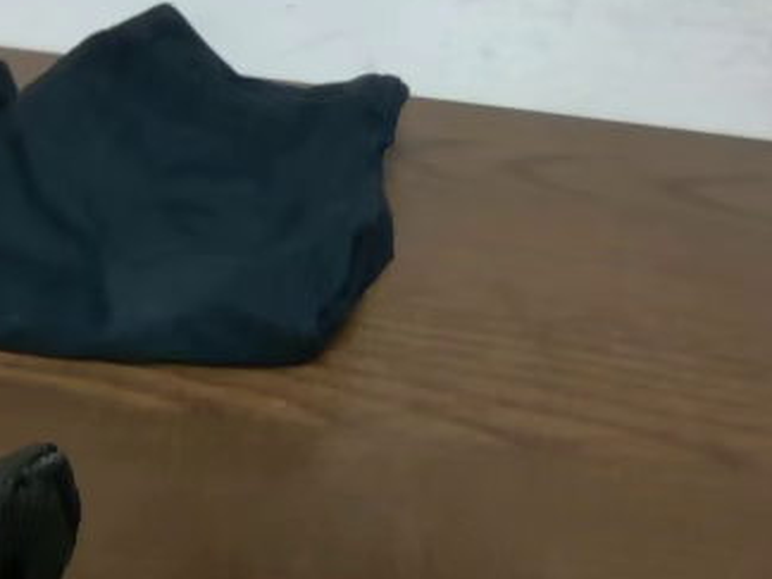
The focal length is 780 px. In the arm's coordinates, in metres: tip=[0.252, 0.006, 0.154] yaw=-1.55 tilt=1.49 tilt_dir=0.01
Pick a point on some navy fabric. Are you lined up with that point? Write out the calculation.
Navy fabric: at (129, 215)
Spot straight below the gripper: below the image
Gap right in the image ≈ -0.132 m
Gap up in the image ≈ 0.250 m
Image right, in the arm's axes = (cos(yaw), sin(yaw)) = (cos(-1.55), sin(-1.55)) = (0.021, -1.000)
Image up, in the arm's axes = (-sin(yaw), cos(yaw)) = (1.000, 0.021)
Move = gap right · image right + gap up · image up = -0.132 · (0.021, -1.000) + 0.250 · (1.000, 0.021) = (0.247, 0.137) m
Target = tip + move = (0.252, 0.006) + (0.247, 0.137) = (0.499, 0.143) m
Length of the move = √(0.247² + 0.137²) = 0.282 m
Lined up (within 0.02 m)? 0.282 ≥ 0.02, so no
